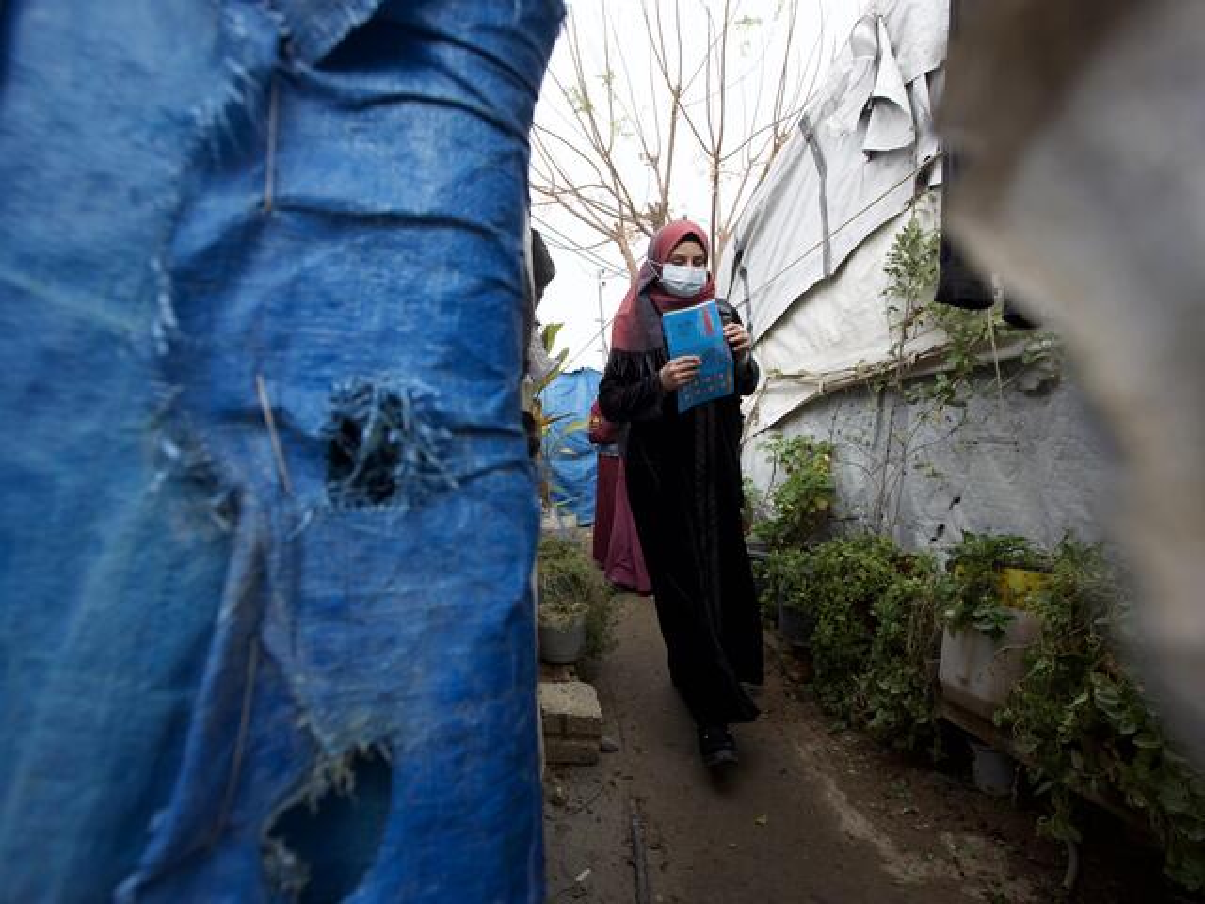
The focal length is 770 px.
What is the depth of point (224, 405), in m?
0.979
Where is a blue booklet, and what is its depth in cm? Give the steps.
Position in the image: (703, 345)
Opposite edges: (690, 307), (710, 400)
Span in the image = √((710 - 690)² + (400 - 307)²) = 95 px
Physical span ≈ 27.7 cm
Distance from the camera = focal length · physical span / span in the image = 770 · 27.7 / 95 = 224.5 cm
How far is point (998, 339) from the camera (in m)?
2.507
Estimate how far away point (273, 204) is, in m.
1.003
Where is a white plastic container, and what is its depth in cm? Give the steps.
Position in the image: (985, 665)
Opposite edges: (946, 701), (1034, 618)
Span in the image = √((1034 - 946)² + (701 - 618)²) = 121 px
Physical span ≈ 33.0 cm
Distance from the camera = focal length · physical span / span in the image = 770 · 33.0 / 121 = 210.0 cm
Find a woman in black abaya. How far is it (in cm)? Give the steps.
Position in the image: (690, 488)
Opposite edges: (656, 236), (723, 763)
Span in the image = √((723 - 656)² + (763 - 236)²) = 531 px
Physical span ≈ 172.2 cm
Distance from the camera = focal length · physical span / span in the image = 770 · 172.2 / 531 = 249.7 cm
